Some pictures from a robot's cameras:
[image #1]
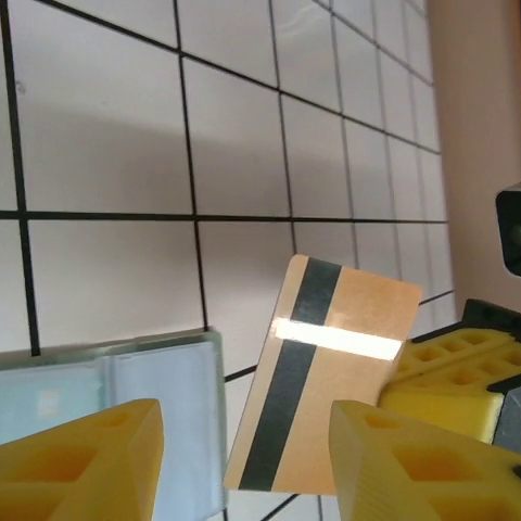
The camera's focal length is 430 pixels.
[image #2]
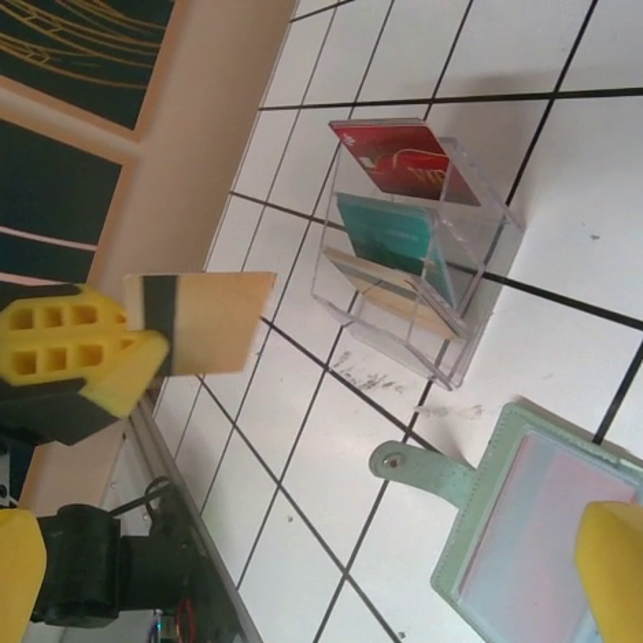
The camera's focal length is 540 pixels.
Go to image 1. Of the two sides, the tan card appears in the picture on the right.
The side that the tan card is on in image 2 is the left.
